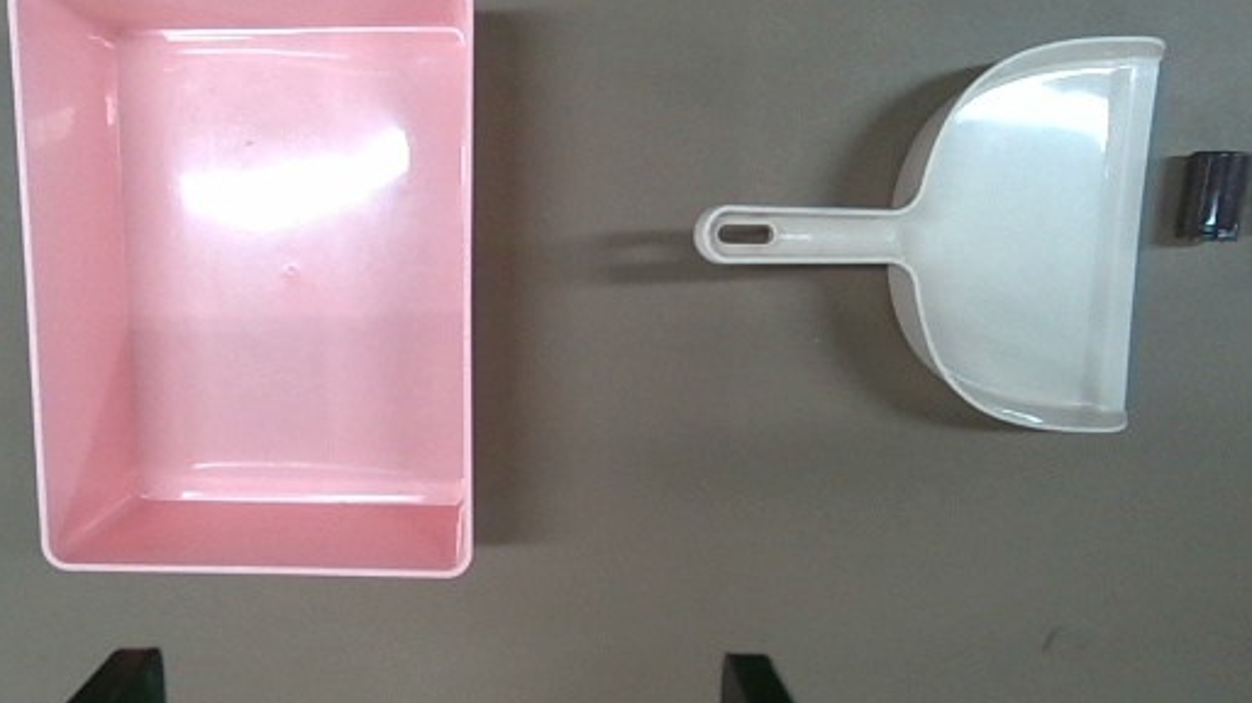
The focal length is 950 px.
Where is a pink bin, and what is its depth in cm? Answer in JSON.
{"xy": [247, 140], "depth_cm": 58.9}
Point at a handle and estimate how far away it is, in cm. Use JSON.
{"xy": [730, 233], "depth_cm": 58.7}
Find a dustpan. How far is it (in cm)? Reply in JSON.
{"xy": [1009, 233], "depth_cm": 57.6}
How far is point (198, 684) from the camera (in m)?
0.634
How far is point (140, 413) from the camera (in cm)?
61.3
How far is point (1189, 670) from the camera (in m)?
0.612
